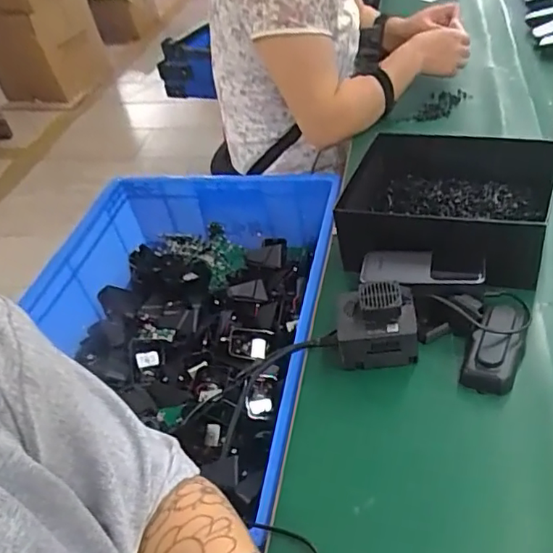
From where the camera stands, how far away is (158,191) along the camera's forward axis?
40.29 inches

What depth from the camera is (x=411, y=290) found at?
55.5 cm

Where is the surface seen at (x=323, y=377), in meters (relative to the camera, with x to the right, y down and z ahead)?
(0.048, 0.102, 0.546)

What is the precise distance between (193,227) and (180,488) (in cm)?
72.5

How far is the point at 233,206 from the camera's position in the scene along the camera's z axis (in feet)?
3.313

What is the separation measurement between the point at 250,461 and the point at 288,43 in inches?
24.24

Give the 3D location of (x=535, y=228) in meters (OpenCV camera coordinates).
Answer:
(0.262, -0.050, 0.533)

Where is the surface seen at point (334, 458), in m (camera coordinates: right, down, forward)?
(0.051, 0.161, 0.464)

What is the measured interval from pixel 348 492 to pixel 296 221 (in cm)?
61.6

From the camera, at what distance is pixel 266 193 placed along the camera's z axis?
0.981 meters

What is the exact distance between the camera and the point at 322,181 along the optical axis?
932 millimetres

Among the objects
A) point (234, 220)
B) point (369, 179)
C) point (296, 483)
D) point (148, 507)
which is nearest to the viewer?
point (148, 507)

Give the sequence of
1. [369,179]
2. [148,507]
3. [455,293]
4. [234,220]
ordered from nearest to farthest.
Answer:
[148,507]
[455,293]
[369,179]
[234,220]

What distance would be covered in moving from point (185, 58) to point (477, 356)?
143.2cm

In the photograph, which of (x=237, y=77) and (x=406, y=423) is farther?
(x=237, y=77)

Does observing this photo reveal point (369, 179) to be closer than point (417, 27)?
Yes

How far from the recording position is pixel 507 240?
56.4 centimetres

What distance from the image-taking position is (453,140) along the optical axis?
2.346 feet

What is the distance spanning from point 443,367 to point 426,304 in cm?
7.4

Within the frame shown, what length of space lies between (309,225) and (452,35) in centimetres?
39.0

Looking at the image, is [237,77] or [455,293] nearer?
[455,293]

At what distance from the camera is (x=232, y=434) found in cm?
67.0

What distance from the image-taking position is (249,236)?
3.335 feet
